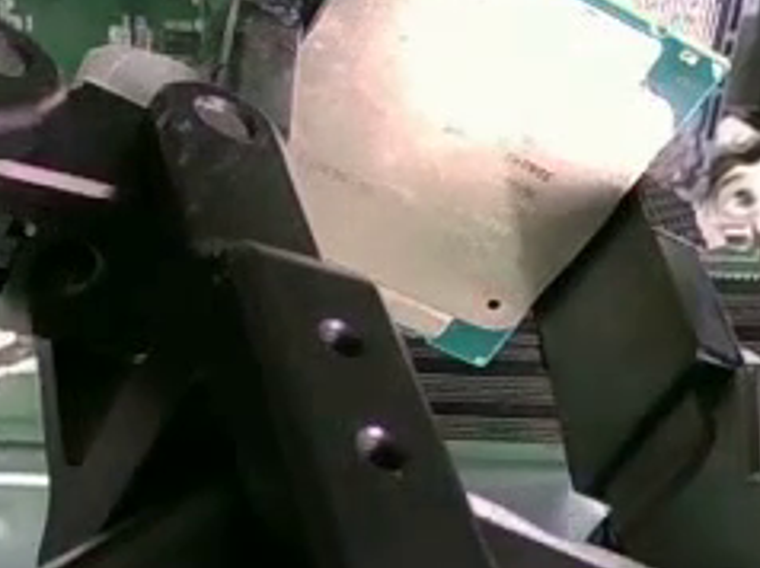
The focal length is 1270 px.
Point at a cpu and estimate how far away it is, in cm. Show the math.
Position in the image: (477, 132)
Edge pixels: (298, 45), (605, 217)
Span in pixels = sqrt((605 - 298)^2 + (217 - 45)^2) = 352 px
Actual span: about 4.3 cm
Distance from the camera = focal length * actual span / span in pixels = 1270 * 4.3 / 352 = 15.5 cm
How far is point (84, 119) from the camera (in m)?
0.118
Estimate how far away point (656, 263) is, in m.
0.144
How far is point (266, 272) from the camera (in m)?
0.093
